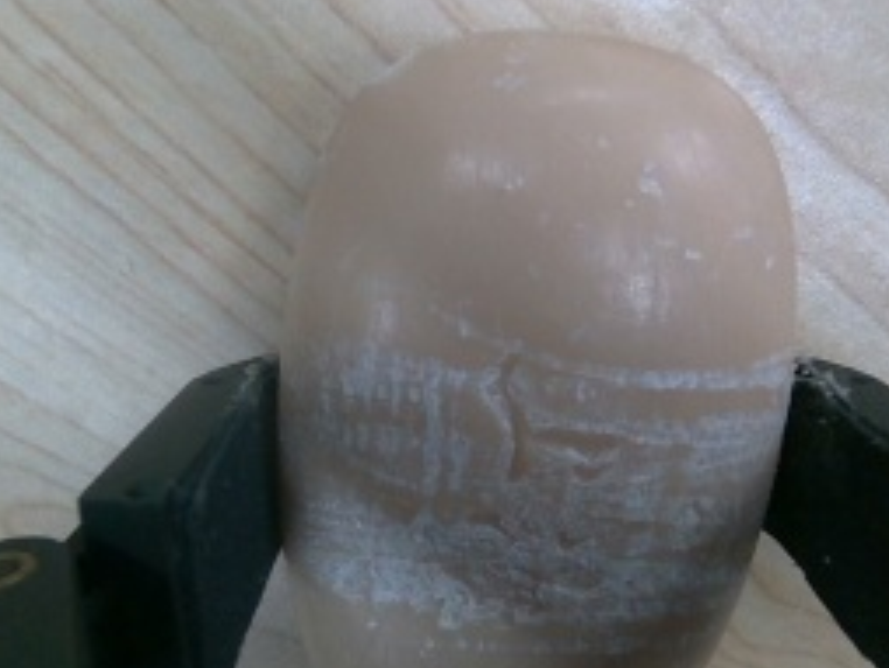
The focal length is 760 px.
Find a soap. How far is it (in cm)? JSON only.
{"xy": [540, 337], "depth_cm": 6.9}
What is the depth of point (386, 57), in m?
0.09
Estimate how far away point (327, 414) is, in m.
0.07
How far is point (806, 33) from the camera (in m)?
0.09
